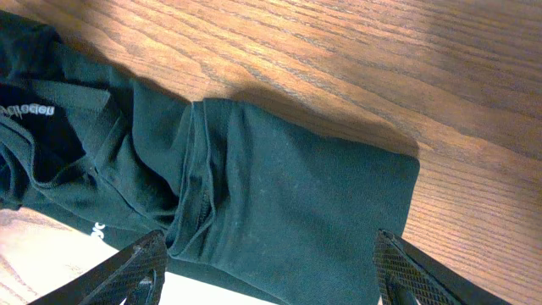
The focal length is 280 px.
[request] Would the centre of the photo get closer to the white logo near (15,110) if the white logo near (15,110) were nudged slightly rightward?
[reply] yes
[request] If someone accidentally deleted half the image and the white logo near (15,110) survived, which half went, right or left?
[reply] right
